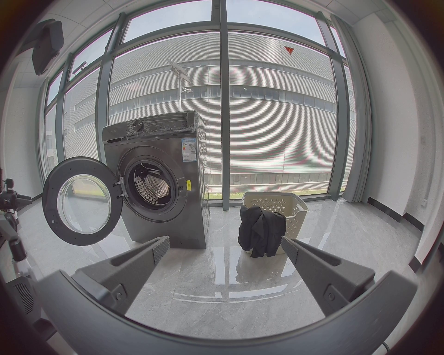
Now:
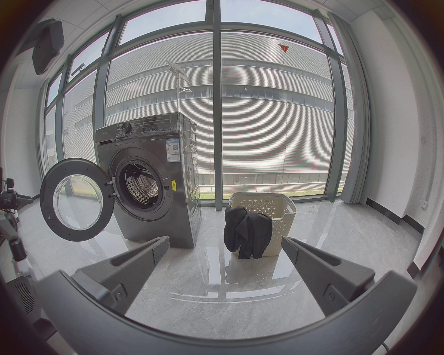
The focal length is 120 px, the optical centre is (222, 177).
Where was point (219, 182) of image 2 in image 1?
[226, 182]
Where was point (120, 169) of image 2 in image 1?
[130, 168]
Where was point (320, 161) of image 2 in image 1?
[320, 162]
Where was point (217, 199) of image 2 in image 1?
[224, 199]
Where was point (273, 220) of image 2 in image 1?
[287, 218]
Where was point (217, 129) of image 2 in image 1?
[223, 129]
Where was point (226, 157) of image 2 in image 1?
[233, 157]
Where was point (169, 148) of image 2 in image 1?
[185, 147]
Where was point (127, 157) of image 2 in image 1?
[137, 156]
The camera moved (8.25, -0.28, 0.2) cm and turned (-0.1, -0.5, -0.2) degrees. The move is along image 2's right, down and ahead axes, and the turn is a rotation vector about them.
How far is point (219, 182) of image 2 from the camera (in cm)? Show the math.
Match in image 1: (226, 182)
Lens distortion: small
Corrected for the turn = (226, 182) rotated by (0.1, 0.5, 0.2) degrees = (227, 182)
Disparity in x = 227 − 219 = 8 px, too small to triangulate
Depth ≈ 113.5 cm
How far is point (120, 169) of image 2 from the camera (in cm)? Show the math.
Match in image 1: (130, 168)
Lens distortion: too large to triangulate
Depth ≈ 56.4 cm
